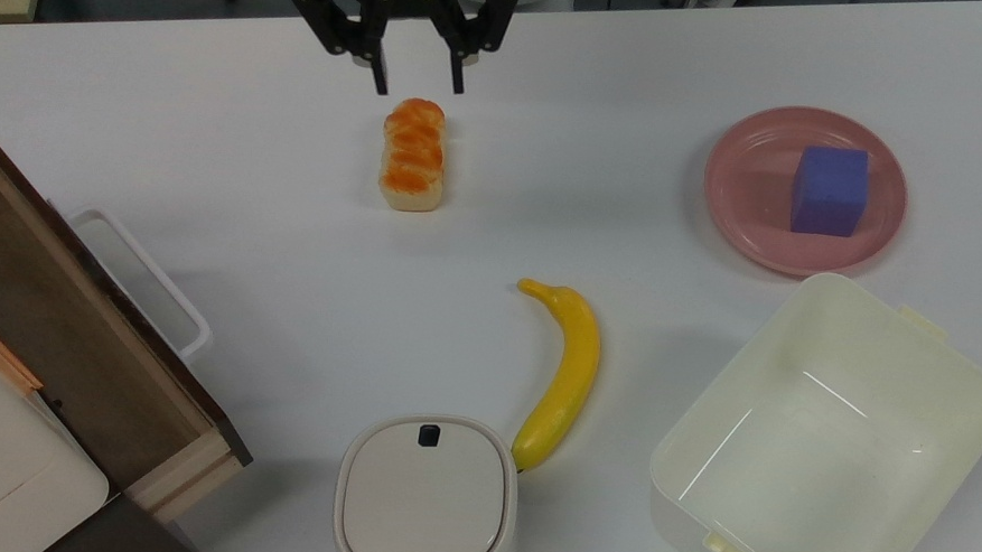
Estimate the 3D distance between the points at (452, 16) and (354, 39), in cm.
6.7
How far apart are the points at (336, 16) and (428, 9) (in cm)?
7.4
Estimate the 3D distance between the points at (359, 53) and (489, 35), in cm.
8.5
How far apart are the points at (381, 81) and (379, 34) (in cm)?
5.8
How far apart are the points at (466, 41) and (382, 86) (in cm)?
7.3
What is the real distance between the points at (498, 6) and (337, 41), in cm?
10.7
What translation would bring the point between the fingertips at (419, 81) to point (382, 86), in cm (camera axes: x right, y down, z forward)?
-2.3, 0.8, -1.4
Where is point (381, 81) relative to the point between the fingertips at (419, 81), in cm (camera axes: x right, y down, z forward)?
-2.3, 0.4, -1.4
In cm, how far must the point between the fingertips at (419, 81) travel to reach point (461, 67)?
3.8
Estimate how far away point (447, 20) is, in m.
0.616
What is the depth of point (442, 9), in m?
0.608
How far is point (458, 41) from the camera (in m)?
0.641
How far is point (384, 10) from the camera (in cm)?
60.1
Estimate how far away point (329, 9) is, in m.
0.620
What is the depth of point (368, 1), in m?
0.605
